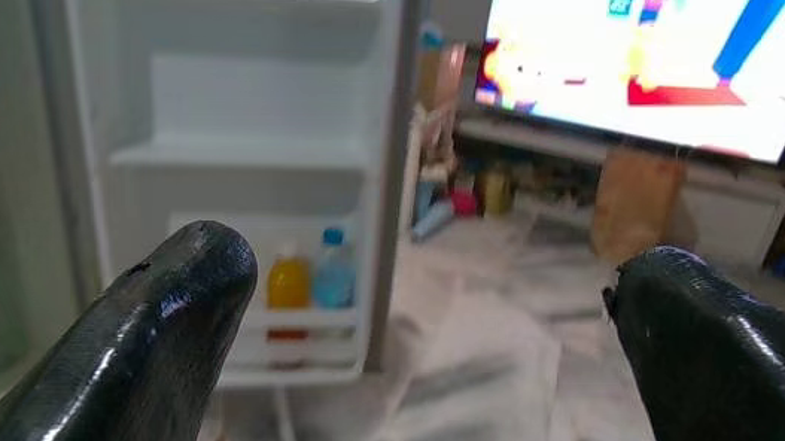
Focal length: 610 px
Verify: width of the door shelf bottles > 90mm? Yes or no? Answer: no
